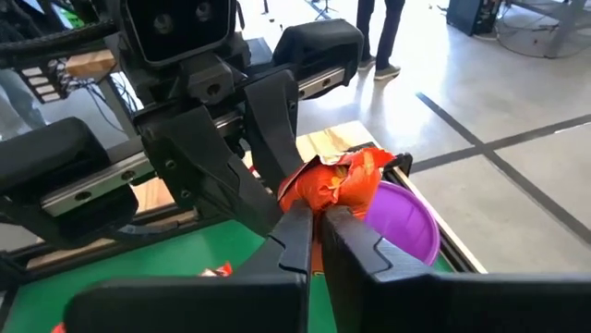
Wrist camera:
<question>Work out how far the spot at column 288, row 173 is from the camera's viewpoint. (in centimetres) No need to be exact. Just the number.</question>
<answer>14</answer>
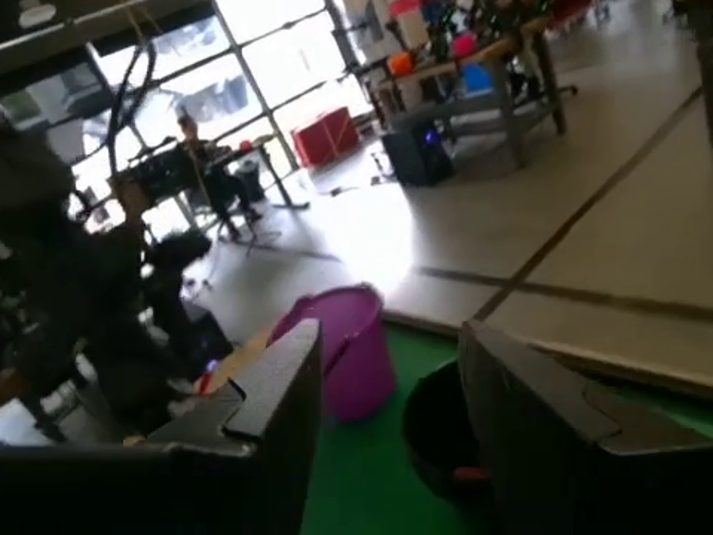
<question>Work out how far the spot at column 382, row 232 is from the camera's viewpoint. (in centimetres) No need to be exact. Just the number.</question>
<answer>340</answer>
